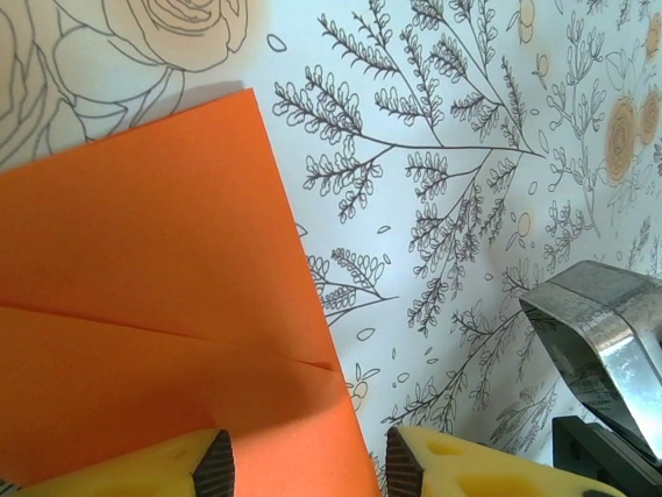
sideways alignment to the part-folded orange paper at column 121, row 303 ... 3 cm to the left
